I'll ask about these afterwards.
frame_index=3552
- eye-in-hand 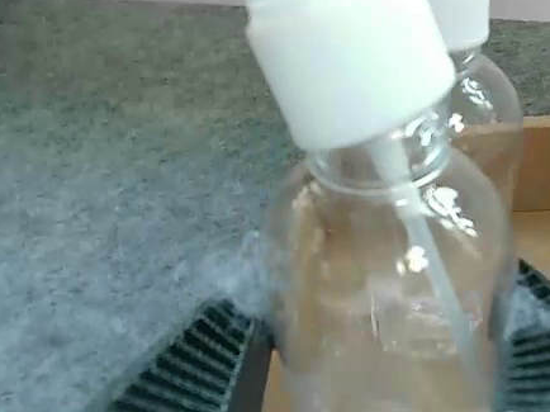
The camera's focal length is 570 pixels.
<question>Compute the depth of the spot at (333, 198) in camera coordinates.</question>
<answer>86mm</answer>
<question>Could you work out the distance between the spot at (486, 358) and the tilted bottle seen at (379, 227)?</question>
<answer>33mm</answer>
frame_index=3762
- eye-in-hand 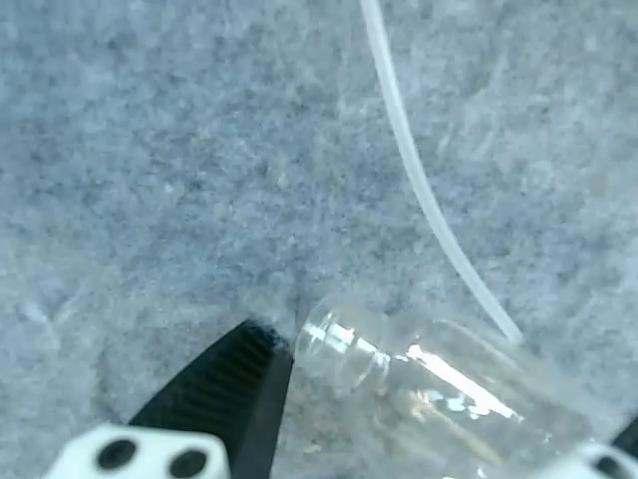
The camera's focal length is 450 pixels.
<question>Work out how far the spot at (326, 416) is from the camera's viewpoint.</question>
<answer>129mm</answer>
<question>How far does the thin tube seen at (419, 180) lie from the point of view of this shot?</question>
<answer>116mm</answer>
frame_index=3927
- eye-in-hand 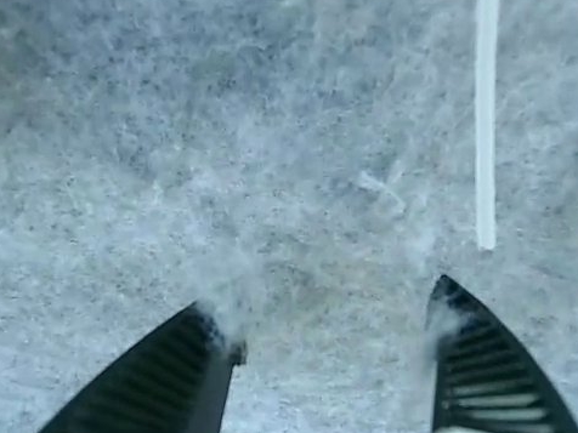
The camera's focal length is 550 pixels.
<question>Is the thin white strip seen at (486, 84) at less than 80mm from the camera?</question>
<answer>no</answer>
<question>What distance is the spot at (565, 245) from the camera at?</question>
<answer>139mm</answer>
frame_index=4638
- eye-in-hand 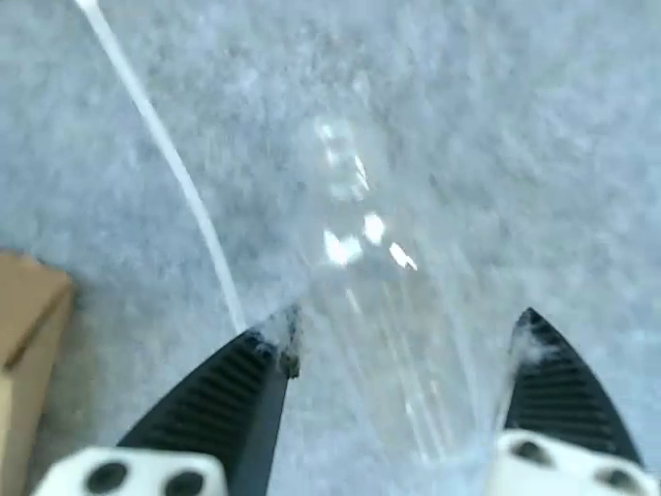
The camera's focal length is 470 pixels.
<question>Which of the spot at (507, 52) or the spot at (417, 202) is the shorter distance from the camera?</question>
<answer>the spot at (507, 52)</answer>
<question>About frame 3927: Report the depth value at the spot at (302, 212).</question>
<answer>141mm</answer>
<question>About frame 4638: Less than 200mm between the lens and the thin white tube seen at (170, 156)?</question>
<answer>yes</answer>
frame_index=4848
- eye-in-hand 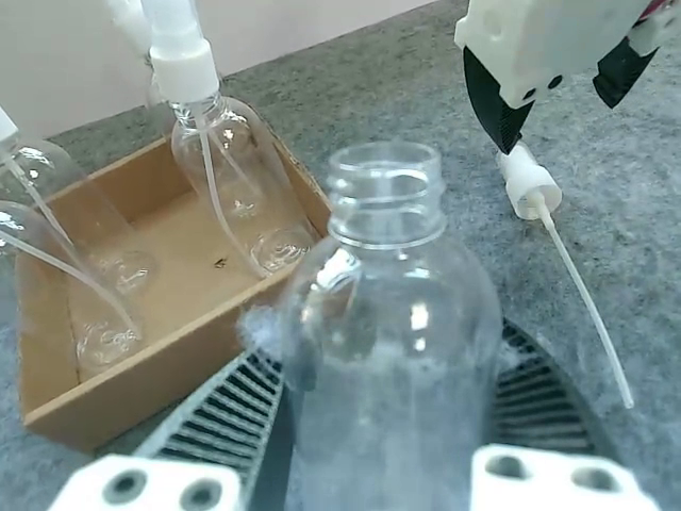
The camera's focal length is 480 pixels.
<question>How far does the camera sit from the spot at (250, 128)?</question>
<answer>203mm</answer>
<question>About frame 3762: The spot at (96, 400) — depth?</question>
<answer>136mm</answer>
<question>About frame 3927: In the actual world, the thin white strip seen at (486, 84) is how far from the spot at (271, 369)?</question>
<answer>117mm</answer>
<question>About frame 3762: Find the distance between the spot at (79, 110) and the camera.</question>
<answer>112mm</answer>
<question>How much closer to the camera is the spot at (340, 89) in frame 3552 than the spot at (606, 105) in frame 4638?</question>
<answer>53mm</answer>
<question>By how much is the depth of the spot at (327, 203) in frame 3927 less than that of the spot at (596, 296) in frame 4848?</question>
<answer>71mm</answer>
